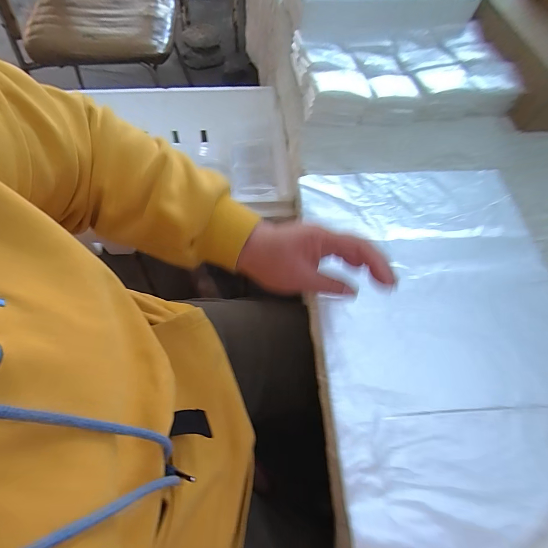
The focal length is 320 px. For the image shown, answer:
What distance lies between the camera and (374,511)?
29.2cm

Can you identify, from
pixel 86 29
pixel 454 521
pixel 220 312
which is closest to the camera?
pixel 454 521

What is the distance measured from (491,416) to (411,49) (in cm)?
57.9

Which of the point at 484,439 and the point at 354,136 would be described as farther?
the point at 354,136

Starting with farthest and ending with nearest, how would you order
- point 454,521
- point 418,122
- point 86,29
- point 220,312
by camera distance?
point 86,29 → point 418,122 → point 220,312 → point 454,521

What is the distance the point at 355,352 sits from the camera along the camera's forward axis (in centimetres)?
36.4

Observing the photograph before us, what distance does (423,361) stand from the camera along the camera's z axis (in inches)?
14.62

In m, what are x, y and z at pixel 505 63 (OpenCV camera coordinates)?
(0.362, -0.330, 0.538)

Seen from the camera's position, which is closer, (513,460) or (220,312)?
(513,460)

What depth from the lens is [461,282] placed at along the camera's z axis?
41.3 cm

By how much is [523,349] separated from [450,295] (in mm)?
94

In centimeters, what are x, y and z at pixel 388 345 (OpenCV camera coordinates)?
(12.9, 8.2, 37.5)

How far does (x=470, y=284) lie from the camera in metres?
0.412

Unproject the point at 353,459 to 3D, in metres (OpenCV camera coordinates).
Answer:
(0.076, 0.180, 0.311)

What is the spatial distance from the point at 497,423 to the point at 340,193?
32.4 cm

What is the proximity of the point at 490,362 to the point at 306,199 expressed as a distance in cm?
29.7

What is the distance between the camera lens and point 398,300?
39.8 cm

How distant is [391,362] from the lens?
366mm

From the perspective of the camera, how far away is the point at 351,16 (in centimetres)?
59.7

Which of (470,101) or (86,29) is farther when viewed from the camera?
(86,29)

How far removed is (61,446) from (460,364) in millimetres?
385

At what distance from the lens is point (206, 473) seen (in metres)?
0.283

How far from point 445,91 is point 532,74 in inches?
4.93
